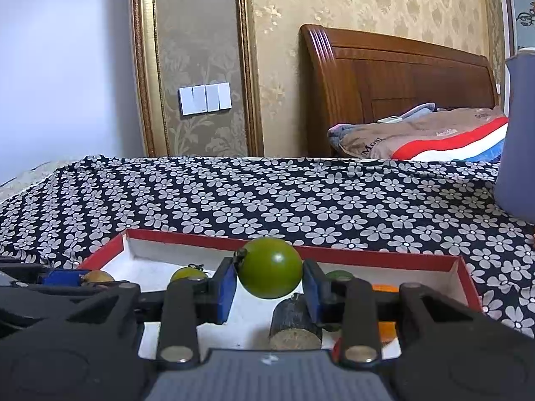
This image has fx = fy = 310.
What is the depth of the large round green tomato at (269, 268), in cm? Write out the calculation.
Physical span ≈ 2.8 cm
Endpoints: (269, 237), (269, 298)
Apparent span = 298 − 237 = 61 px
Distance = focal length × physical span ÷ apparent span = 310 × 2.8 ÷ 61 = 14.2 cm
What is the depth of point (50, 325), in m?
0.06
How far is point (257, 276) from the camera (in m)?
0.13
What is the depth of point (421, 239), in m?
0.31
